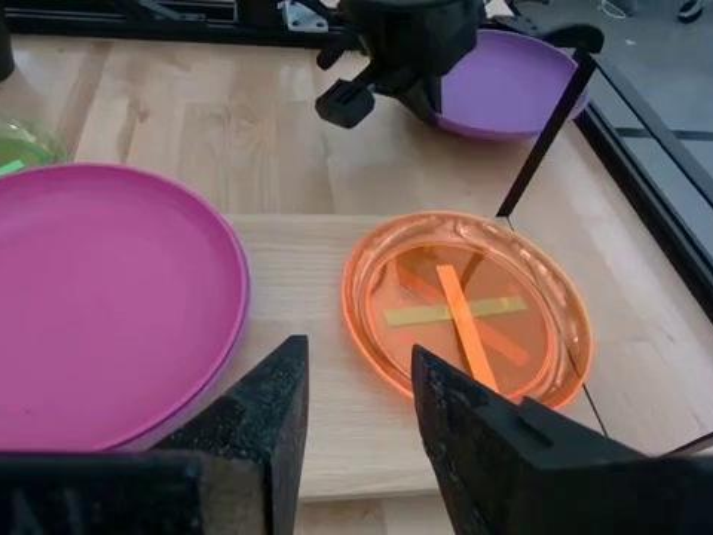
Operator: Looking at the image, is the orange plate at <468, 303> situated on the gripper's left or right? Tell me briefly.
Robot: Easy: right.
Operator: How far to go forward till I'm level with the orange plate at <468, 303>? Tell me briefly.
Robot: 0.189 metres more.
